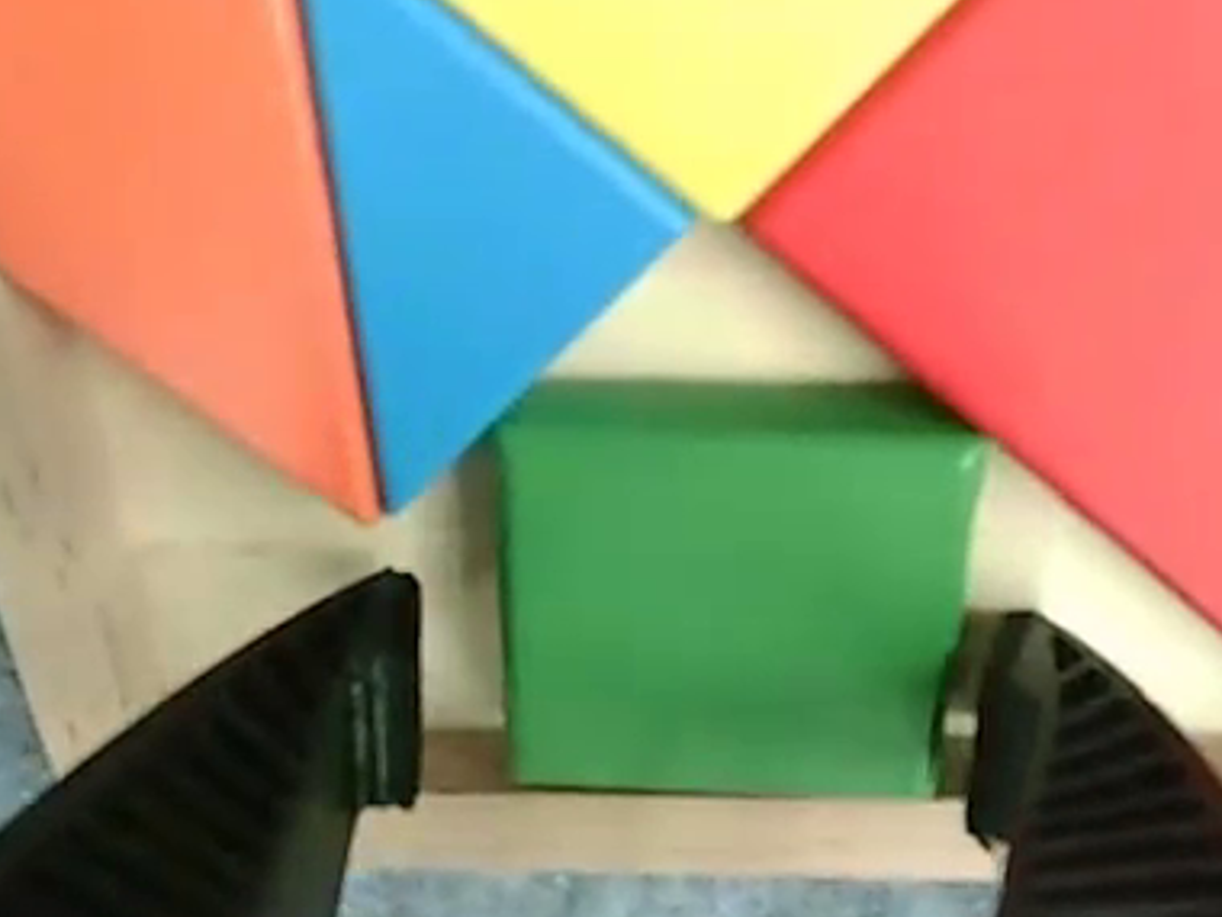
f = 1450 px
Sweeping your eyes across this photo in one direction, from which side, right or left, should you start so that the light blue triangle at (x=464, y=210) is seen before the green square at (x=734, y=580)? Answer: left
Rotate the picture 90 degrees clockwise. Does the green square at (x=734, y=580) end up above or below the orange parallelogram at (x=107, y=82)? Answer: below
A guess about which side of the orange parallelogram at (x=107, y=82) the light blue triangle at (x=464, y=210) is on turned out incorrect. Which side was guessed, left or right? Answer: left
